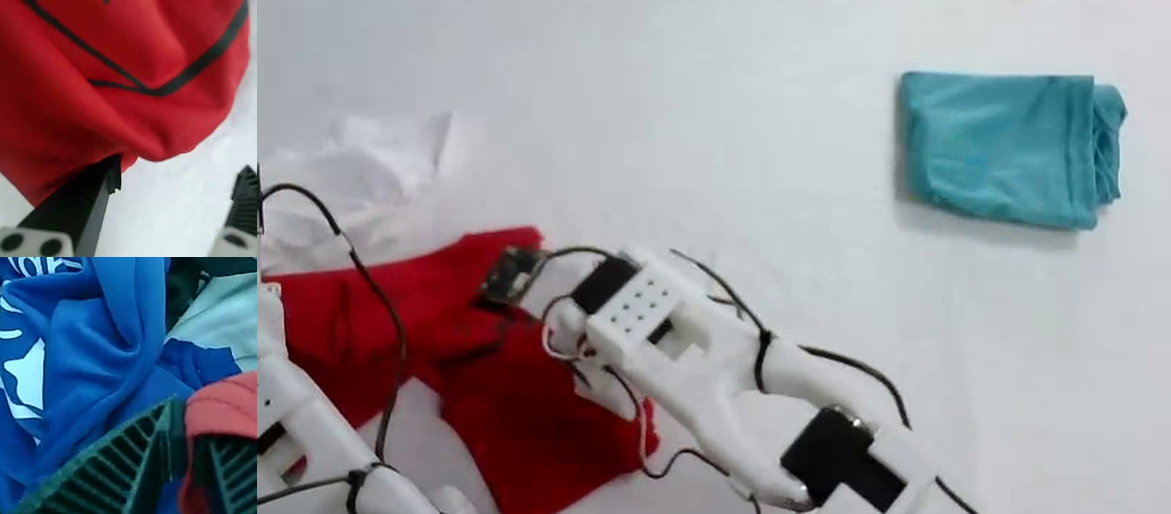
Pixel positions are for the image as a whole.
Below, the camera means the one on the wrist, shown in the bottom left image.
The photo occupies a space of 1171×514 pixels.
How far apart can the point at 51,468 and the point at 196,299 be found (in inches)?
3.65

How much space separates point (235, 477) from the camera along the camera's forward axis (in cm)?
9.9

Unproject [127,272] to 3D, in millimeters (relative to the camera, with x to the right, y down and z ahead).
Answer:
(0, -35, 161)

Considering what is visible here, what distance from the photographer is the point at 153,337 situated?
16.1cm

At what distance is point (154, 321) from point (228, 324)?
57 mm

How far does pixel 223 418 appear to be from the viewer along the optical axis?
4.56 inches

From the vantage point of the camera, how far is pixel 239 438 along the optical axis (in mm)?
112

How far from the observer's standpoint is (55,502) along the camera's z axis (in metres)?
0.10

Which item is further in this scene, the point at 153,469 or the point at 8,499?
the point at 8,499

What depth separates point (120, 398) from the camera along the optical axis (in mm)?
163

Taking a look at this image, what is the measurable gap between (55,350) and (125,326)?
2.5 cm

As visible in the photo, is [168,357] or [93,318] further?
[168,357]

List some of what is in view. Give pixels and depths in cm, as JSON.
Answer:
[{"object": "blue shirt", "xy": [41, 296], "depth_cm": 18.4}]

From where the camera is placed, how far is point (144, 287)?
0.525ft

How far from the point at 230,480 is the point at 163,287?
0.08 meters

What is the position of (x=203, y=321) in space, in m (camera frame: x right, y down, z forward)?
(0.030, -0.026, 0.210)

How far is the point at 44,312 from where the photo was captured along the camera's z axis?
183 mm
